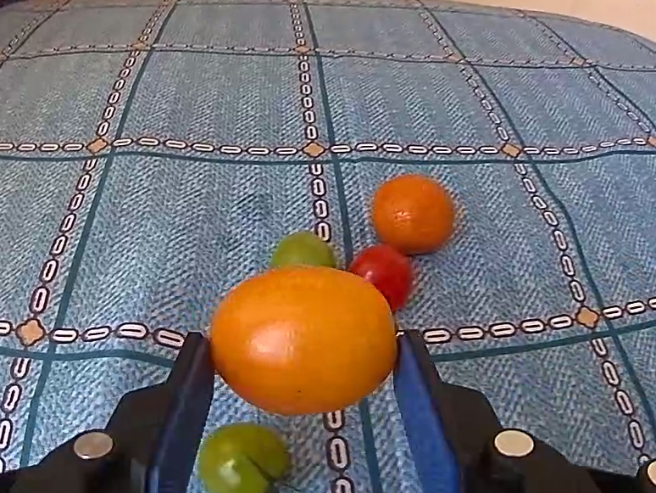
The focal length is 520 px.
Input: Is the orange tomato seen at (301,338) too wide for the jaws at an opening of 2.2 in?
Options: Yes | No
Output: No
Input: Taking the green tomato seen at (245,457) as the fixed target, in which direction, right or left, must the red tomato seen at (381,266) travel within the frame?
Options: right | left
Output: left
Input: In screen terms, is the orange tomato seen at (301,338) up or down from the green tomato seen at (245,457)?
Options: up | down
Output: up
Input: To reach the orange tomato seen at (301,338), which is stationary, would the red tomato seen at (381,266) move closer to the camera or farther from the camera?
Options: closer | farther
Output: closer
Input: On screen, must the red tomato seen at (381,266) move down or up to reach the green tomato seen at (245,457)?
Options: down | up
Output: down
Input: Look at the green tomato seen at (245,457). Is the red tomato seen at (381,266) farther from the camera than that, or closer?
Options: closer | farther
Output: farther
